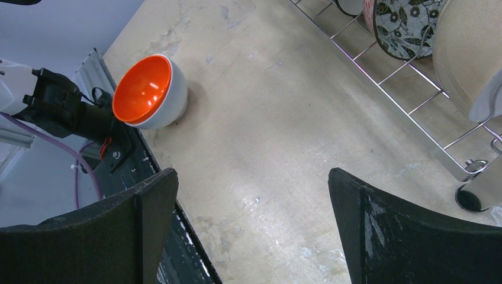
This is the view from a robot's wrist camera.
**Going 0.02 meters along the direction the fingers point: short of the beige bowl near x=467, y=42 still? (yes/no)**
yes

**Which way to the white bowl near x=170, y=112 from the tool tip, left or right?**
left

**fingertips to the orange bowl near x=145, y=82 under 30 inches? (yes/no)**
yes

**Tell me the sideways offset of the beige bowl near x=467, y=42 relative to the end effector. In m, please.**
0.118 meters to the right

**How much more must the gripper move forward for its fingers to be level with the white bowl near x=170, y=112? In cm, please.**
18.6 centimeters

